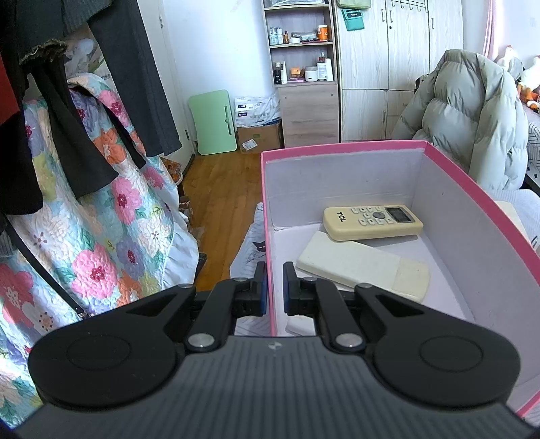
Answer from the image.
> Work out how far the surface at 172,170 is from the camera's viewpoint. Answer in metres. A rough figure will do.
1.49 m
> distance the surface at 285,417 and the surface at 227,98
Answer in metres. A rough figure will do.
2.23 m
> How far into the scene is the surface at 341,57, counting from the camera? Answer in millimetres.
1498 mm
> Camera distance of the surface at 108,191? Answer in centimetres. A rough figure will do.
70 cm
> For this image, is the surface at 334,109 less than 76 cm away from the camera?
no
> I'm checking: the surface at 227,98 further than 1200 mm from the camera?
yes
